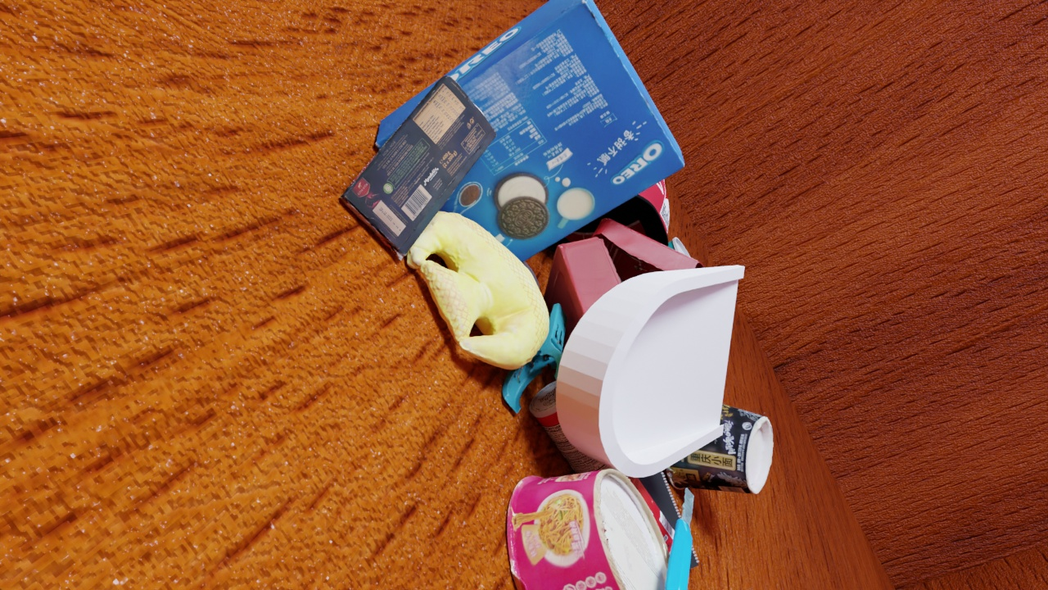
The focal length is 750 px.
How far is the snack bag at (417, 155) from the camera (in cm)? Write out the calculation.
Opposite edges: (472, 103), (370, 227)
Actual span across the view ≈ 14.0 cm
Span in pixels = √((472 − 370)² + (227 − 103)²) = 161 px
Depth = focal length × actual span / span in pixels = 750 × 14.0 / 161 = 65.2 cm
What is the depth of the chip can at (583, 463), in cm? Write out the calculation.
Opposite edges: (536, 394), (669, 545)
Actual span across the view ≈ 20.6 cm
Span in pixels = √((669 − 536)² + (545 − 394)²) = 201 px
Depth = focal length × actual span / span in pixels = 750 × 20.6 / 201 = 76.9 cm
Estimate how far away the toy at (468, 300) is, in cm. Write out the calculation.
Opposite edges: (435, 214), (527, 363)
Actual span across the view ≈ 16.5 cm
Span in pixels = √((527 − 435)² + (363 − 214)²) = 175 px
Depth = focal length × actual span / span in pixels = 750 × 16.5 / 175 = 70.7 cm
